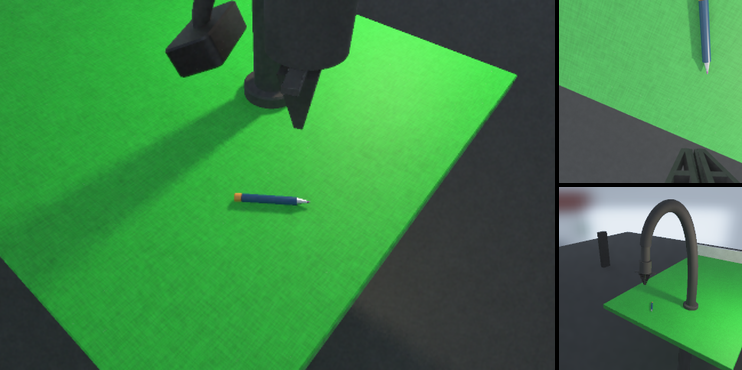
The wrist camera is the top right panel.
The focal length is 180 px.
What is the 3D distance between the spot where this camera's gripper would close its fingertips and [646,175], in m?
1.451

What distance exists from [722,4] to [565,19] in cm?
18.9

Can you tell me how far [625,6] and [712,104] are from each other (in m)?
0.174

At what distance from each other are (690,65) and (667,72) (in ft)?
0.106

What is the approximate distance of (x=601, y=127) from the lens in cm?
123.4

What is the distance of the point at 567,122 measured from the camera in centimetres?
123.8

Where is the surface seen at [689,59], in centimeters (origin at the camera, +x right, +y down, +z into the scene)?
(5.1, -4.2, 23.6)

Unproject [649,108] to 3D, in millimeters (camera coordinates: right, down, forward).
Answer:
(-2, 25, 273)

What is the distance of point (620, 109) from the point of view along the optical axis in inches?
10.93

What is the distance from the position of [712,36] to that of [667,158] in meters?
1.218

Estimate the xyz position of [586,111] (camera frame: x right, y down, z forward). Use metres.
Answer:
(-0.408, 0.129, 1.188)

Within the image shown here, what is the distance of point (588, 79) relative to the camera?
0.854 feet

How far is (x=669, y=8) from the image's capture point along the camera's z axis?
21.2cm

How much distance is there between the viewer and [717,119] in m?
0.272

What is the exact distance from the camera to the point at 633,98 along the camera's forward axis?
0.268m

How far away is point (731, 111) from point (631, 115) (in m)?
0.150

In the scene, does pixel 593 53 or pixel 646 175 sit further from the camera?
pixel 646 175

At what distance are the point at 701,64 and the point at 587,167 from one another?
1.427 meters

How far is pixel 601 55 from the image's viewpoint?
0.798 ft

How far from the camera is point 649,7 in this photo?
0.214 meters

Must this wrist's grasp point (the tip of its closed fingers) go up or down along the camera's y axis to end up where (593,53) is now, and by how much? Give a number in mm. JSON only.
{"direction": "up", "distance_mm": 81}
